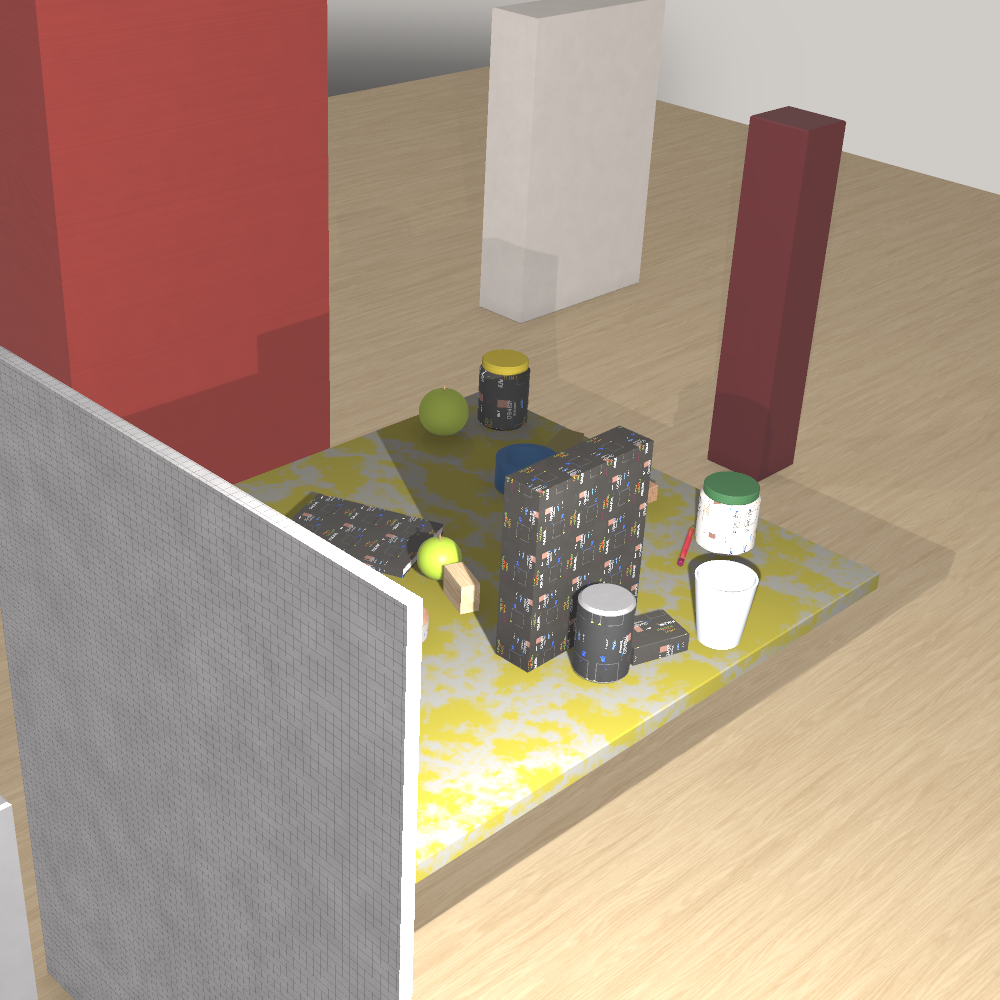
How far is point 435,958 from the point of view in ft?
8.500

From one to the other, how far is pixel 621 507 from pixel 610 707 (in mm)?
261

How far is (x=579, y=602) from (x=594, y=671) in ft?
0.306

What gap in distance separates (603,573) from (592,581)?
2.2cm

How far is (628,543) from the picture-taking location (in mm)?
2057

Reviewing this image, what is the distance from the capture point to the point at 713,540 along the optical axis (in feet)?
7.441

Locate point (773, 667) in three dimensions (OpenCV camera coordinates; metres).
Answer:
(0.598, 0.366, 3.387)

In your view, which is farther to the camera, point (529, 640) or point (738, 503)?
point (738, 503)

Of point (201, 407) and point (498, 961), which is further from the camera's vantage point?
point (201, 407)

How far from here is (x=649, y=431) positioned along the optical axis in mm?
4387

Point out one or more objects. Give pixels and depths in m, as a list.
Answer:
- book [368,532]: 2.263 m
- can [604,633]: 1.942 m

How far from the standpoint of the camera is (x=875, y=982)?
2.590 metres

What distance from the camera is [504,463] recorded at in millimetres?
2401

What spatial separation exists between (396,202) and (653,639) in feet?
14.122

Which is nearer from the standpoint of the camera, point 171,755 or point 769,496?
point 171,755

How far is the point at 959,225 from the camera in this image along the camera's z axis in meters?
6.149

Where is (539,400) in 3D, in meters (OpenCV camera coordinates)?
(0.116, -0.291, 4.533)

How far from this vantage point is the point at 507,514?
1923mm
